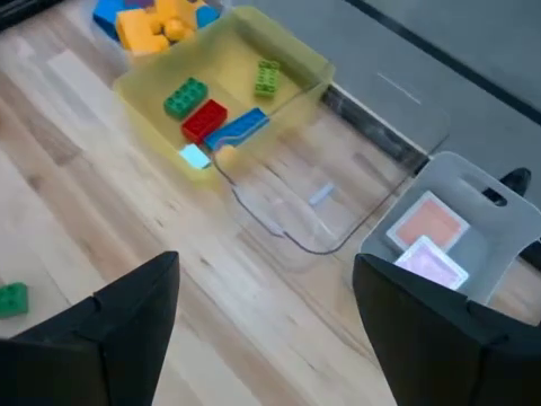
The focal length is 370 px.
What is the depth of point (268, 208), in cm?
48.2
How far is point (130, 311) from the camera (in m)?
0.069
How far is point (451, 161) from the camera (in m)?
0.436
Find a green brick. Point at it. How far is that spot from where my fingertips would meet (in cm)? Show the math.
Where the fingertips would meet: pixel (269, 266), depth: about 10.9 cm
Green brick: pixel (9, 297), depth: about 40.2 cm
Ahead = object depth - fingertip depth = 40.2 - 10.9 = 29.3 cm
Right of the fingertips: about -25.8 cm
Down from the fingertips: about 8.4 cm
Straight-line distance = sqrt(ahead^2 + right^2 + down^2) = sqrt(29.3^2 + (-25.8)^2 + 8.4^2) = 39.9 cm
